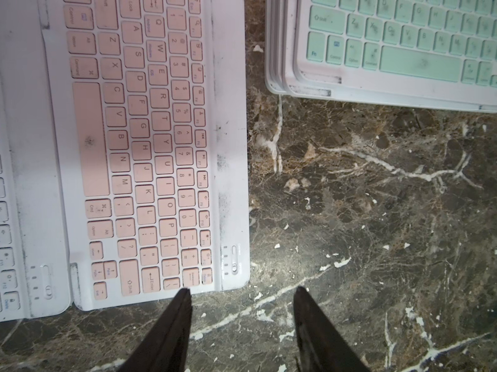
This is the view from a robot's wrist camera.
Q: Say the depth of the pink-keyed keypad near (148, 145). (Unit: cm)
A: 17.9
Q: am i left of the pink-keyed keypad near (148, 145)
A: No.
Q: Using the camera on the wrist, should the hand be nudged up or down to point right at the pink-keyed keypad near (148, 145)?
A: up
